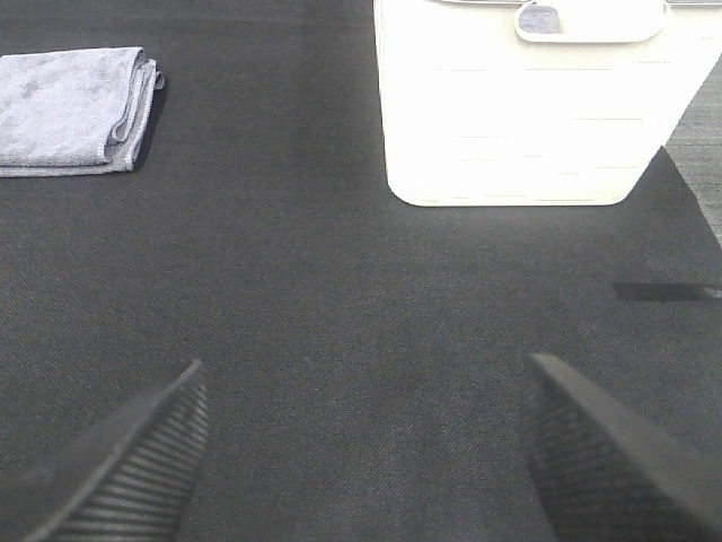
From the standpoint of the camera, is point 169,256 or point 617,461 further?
point 169,256

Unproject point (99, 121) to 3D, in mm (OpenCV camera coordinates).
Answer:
(-242, -121, 528)

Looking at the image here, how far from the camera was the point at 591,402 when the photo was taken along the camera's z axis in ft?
0.302

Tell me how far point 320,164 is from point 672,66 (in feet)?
0.951

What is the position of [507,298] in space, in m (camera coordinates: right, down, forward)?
(0.111, 0.036, 0.431)

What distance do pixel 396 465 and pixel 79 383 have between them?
0.216 metres

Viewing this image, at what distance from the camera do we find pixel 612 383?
0.385 metres

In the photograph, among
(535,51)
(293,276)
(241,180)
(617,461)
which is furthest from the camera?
(241,180)

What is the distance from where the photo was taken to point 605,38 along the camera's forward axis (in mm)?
340

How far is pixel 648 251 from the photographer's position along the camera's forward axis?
1.504 ft

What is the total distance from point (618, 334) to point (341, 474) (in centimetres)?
22.1

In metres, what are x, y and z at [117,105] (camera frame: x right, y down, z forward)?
(-0.231, -0.139, 0.541)

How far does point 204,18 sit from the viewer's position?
688 millimetres

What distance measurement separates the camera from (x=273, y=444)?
35.7cm

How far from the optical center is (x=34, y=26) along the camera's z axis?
0.663m

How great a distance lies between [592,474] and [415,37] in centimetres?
31.4

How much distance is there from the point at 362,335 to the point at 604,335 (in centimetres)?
17.4

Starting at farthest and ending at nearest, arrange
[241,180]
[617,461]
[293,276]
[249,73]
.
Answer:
[249,73] → [241,180] → [293,276] → [617,461]

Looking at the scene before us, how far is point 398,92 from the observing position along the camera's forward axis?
396 millimetres

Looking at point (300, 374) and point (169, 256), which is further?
point (169, 256)

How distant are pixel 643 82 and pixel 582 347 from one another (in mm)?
183

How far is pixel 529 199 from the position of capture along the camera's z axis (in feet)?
1.562

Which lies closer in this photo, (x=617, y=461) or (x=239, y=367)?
(x=617, y=461)
